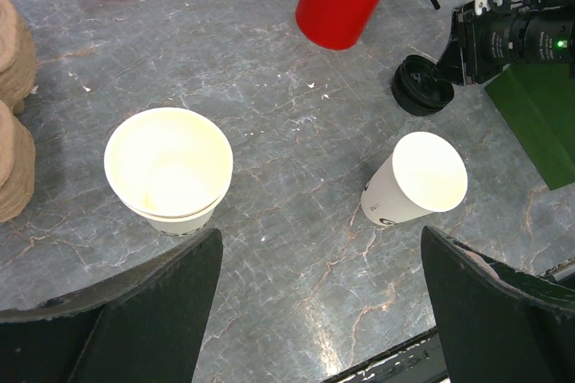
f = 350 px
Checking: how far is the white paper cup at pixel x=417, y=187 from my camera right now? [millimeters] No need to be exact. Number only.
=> 347
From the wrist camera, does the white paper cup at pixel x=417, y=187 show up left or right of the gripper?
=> right
